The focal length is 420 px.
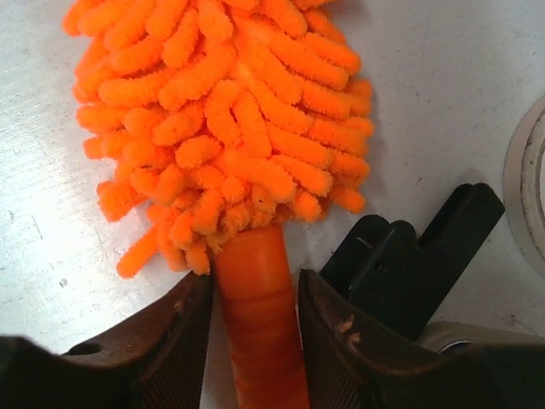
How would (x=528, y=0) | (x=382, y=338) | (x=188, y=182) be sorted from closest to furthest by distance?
(x=382, y=338) < (x=188, y=182) < (x=528, y=0)

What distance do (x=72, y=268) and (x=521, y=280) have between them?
17.1cm

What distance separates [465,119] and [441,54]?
27 millimetres

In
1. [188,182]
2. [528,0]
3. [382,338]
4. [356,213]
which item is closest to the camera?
[382,338]

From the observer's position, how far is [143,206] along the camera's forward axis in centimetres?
14.8

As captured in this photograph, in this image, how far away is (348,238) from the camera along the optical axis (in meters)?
0.154

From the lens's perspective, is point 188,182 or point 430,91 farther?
point 430,91

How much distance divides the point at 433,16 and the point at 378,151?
0.057m

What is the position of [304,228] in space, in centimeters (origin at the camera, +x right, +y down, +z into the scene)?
(1.2, 0.9, 15.5)

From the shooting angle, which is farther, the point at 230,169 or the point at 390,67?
the point at 390,67

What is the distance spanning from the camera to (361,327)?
0.090 metres

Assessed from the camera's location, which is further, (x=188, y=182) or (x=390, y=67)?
(x=390, y=67)

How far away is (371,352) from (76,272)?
0.112m

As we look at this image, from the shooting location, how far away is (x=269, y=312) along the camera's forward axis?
0.130 meters

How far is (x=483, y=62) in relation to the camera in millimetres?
168

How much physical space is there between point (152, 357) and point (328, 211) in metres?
0.098

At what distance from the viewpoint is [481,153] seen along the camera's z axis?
0.544 feet

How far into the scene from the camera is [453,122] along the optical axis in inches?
6.49

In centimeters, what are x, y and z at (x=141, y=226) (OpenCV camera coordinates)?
(-4.7, 0.8, 14.8)

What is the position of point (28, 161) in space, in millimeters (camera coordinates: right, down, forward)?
(-86, -15, 144)

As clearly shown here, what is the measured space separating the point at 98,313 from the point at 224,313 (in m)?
0.047

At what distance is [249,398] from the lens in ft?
0.437

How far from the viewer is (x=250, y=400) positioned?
13.3 cm
